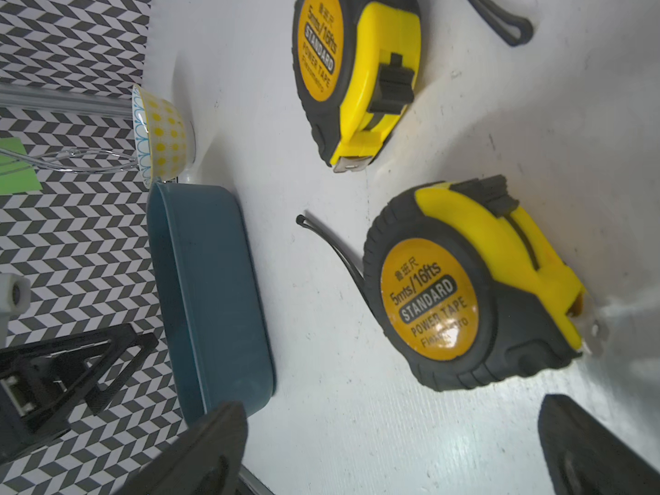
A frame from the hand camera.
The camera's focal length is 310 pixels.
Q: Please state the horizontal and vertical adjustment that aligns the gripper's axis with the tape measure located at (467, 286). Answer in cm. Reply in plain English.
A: In the gripper's frame, pointing the fingers straight at the tape measure located at (467, 286) calls for a shift of 2.5cm right and 3.3cm up.
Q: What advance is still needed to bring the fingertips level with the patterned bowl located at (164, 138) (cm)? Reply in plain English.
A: For the fingertips to be even with the patterned bowl located at (164, 138), the arm must advance 30.2cm.
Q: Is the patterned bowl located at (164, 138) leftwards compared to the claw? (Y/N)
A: Y
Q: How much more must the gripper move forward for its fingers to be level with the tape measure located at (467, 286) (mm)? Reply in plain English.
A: The gripper's remaining advance to be level with the tape measure located at (467, 286) is 13mm.
